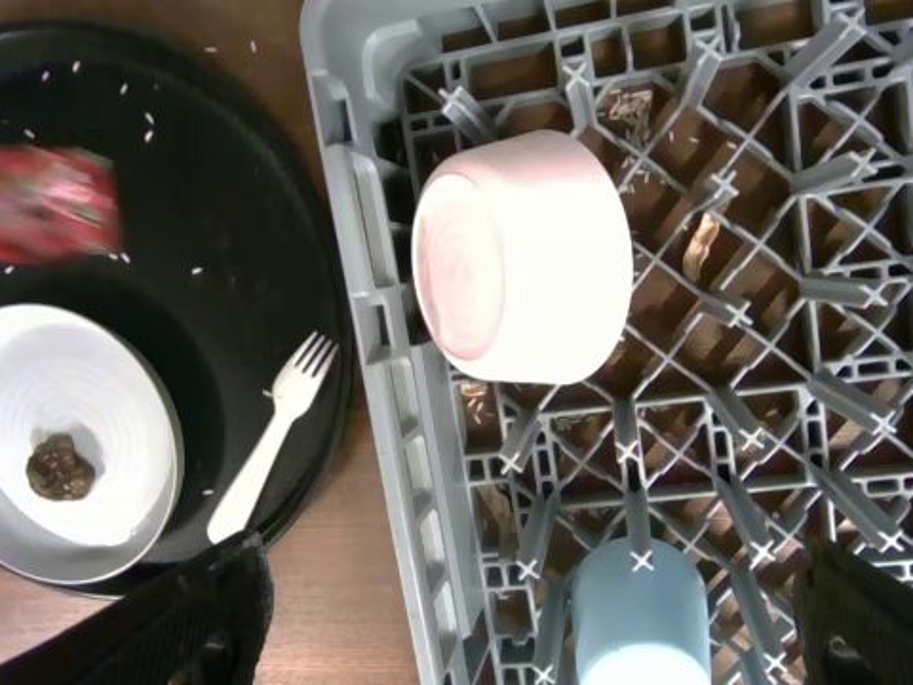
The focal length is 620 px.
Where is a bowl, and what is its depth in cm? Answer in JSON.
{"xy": [37, 377], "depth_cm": 41.0}
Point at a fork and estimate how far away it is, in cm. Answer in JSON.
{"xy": [297, 381], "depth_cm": 38.0}
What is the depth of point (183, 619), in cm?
7.2
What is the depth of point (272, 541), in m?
0.40
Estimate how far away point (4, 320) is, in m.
0.40
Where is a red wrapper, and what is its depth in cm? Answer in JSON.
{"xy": [19, 208], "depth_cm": 39.8}
